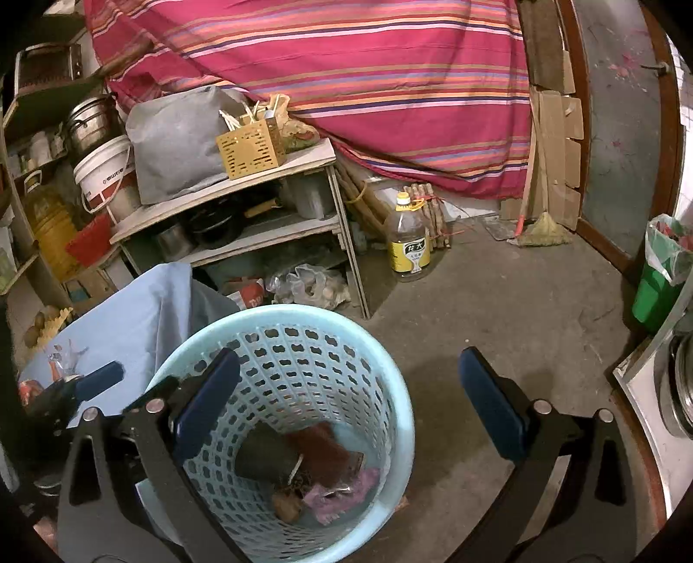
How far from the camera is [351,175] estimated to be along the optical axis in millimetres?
955

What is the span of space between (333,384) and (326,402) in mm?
55

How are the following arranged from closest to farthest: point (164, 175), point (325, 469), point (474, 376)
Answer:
point (474, 376), point (325, 469), point (164, 175)

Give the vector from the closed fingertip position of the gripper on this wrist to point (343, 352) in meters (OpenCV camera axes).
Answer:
(-0.004, 0.039, 0.124)

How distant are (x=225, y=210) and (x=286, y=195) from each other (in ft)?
0.664

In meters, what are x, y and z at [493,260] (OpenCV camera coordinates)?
(0.635, -0.066, 1.028)

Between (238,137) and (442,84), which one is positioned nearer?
(238,137)

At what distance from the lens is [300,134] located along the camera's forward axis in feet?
2.432

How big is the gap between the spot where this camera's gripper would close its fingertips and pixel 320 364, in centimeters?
17.7

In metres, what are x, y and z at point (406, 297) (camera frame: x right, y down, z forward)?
(0.223, 0.081, 0.969)

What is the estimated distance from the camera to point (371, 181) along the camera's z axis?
1082mm

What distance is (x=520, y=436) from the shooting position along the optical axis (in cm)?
5.6

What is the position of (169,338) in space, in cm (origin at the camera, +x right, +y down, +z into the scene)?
(-25.3, 9.0, 31.5)

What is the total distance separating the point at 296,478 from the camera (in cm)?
28.3

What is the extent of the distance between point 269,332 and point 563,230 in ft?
4.649

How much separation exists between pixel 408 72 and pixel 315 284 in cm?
85.9

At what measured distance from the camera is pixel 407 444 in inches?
5.47

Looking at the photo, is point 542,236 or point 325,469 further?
point 542,236

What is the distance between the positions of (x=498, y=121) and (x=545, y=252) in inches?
24.74

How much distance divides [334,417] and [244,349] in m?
0.179

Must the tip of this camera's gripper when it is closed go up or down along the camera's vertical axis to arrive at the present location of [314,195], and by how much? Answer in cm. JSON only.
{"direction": "up", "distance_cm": 25.8}

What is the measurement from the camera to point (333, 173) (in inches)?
24.39

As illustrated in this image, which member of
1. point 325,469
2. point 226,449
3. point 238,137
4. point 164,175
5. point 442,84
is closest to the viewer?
point 226,449

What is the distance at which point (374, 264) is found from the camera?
114.8cm

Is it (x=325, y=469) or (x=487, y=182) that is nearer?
(x=325, y=469)

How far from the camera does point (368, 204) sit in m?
1.005

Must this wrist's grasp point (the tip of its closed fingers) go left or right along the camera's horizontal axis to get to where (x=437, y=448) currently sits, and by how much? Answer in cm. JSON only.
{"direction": "right", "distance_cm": 22.4}
